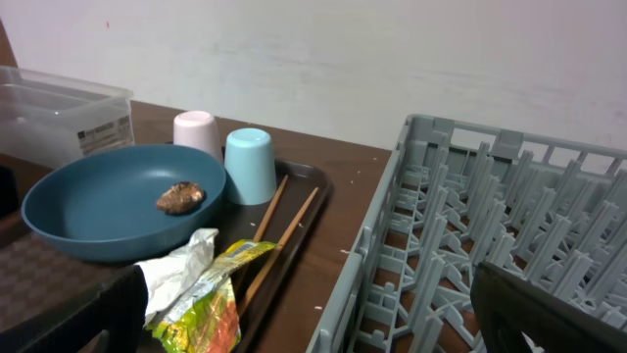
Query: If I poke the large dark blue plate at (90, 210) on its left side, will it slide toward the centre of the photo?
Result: Yes
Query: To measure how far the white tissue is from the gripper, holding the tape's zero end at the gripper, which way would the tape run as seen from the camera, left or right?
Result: Left
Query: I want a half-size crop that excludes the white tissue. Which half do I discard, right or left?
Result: Left
